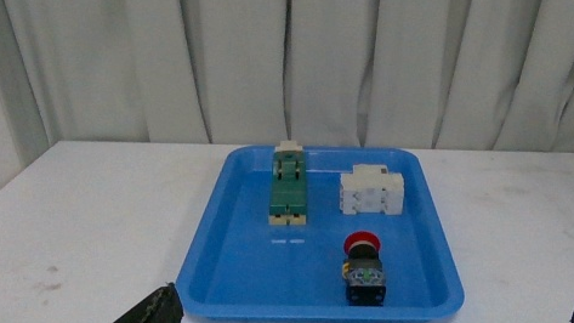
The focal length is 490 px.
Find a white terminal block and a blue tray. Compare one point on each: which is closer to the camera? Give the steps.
White terminal block: pixel (369, 188), depth ≈ 58.0 cm
Blue tray: pixel (250, 267), depth ≈ 50.8 cm
Compare the depths: 50.8 < 58.0
Answer: blue tray
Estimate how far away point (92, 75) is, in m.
0.692
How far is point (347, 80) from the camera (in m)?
0.671
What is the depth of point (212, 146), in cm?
74.9
